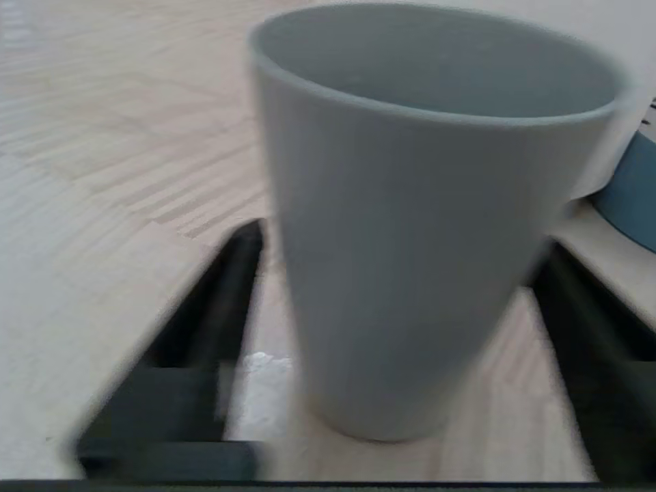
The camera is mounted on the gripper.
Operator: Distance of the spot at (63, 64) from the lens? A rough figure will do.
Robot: 42 cm.
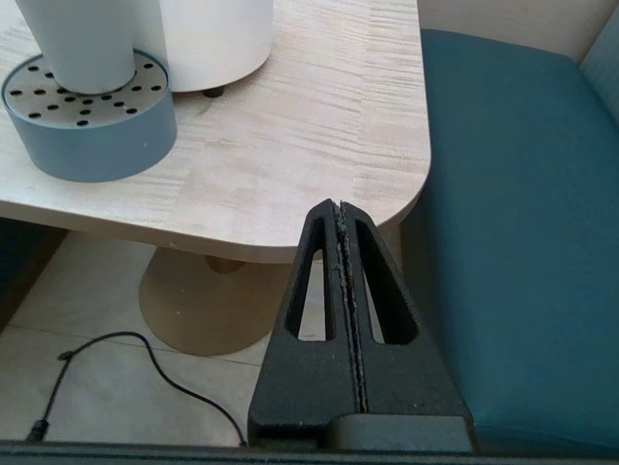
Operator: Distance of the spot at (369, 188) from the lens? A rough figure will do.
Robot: 32 cm.
